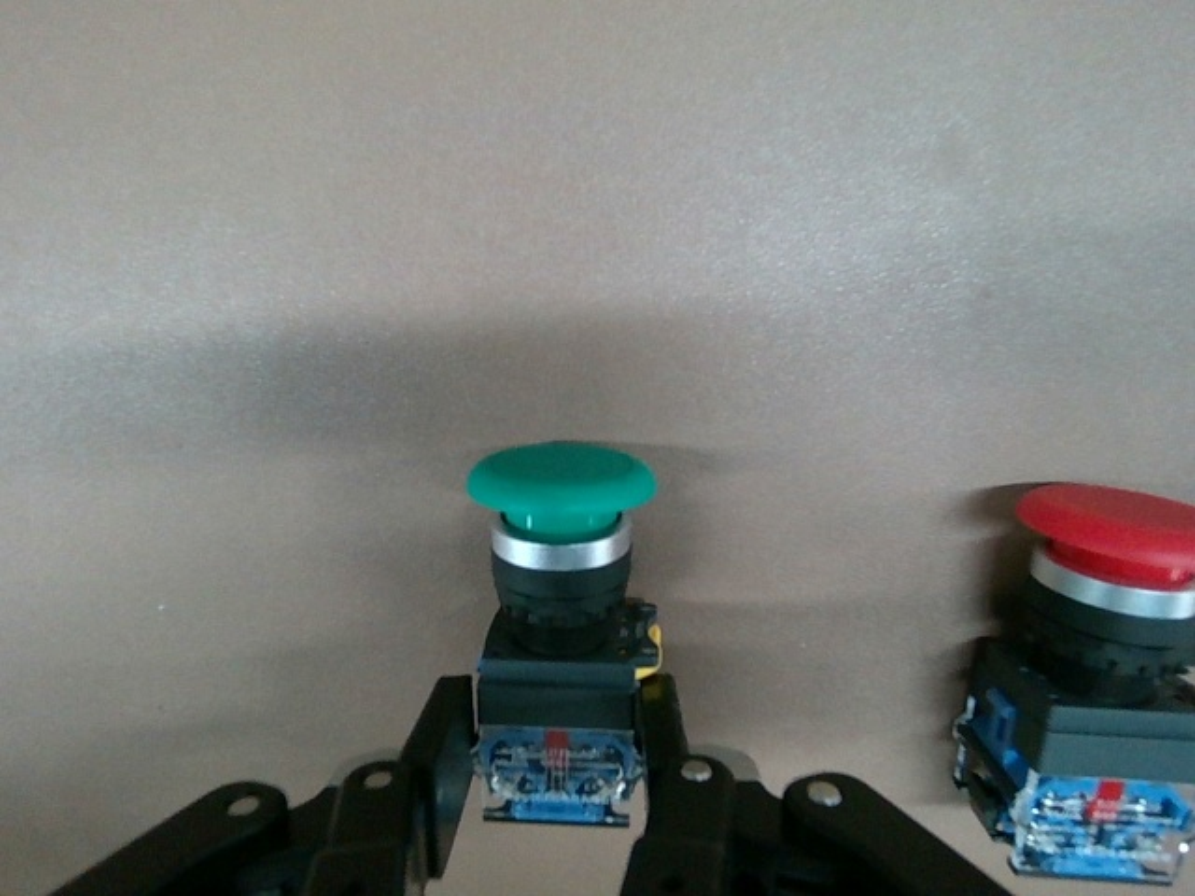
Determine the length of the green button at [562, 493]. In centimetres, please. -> 3.6
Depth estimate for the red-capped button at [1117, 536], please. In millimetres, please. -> 135
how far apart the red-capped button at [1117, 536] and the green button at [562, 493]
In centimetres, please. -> 10.5
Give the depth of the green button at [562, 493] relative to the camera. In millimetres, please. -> 137
